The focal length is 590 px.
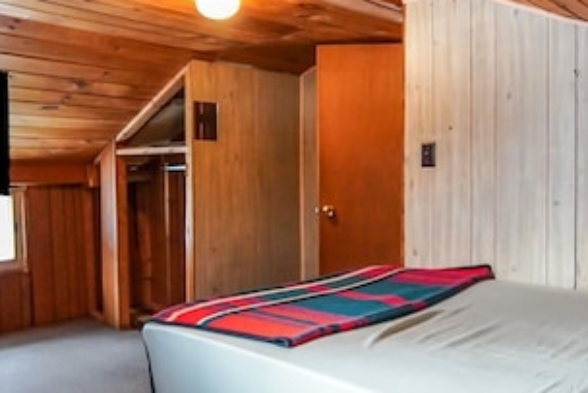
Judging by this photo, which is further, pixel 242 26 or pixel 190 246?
pixel 190 246

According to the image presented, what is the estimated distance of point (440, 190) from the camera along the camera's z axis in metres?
3.05

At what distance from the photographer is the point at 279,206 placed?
467 cm

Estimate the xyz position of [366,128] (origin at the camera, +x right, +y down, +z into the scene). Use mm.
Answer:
(427, -412, 3687)

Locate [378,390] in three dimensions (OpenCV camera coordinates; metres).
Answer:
(0.18, 0.42, 1.32)

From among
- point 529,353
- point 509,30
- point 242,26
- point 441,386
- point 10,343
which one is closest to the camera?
point 441,386

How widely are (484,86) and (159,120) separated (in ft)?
8.47

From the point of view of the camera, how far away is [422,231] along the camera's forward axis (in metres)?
3.12

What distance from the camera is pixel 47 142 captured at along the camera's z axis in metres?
4.17

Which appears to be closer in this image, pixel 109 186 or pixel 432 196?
pixel 432 196

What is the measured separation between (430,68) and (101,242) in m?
3.07

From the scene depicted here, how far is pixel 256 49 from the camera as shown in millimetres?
3967

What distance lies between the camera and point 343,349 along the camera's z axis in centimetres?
157

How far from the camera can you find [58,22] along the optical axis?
9.56 feet

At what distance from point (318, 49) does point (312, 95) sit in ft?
3.17

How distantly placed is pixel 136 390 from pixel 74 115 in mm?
1868

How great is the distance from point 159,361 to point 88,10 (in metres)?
1.85

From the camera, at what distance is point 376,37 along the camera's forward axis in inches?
144

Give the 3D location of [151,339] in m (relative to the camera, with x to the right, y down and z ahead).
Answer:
(-0.46, 0.46, 1.86)

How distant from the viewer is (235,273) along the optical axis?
14.5 ft

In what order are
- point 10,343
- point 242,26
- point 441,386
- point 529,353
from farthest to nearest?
point 10,343 > point 242,26 > point 529,353 > point 441,386

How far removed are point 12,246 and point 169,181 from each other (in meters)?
1.34

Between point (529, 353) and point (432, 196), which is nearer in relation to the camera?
point (529, 353)
